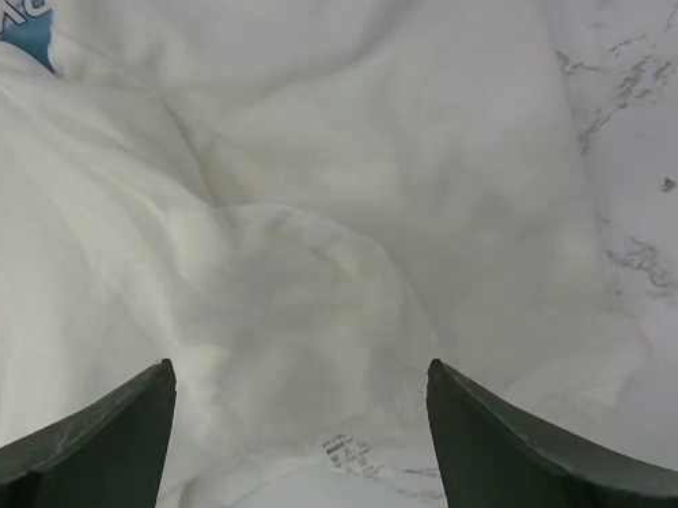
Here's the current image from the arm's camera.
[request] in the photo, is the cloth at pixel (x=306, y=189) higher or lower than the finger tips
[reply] In the photo, the cloth at pixel (x=306, y=189) appears higher than the finger tips.
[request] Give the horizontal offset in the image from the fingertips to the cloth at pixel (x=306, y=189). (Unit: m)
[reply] 0.003 m to the right, more or less.
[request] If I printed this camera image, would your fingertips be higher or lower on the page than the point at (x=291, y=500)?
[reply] In the camera image, the fingertips appear higher than the point at (x=291, y=500).
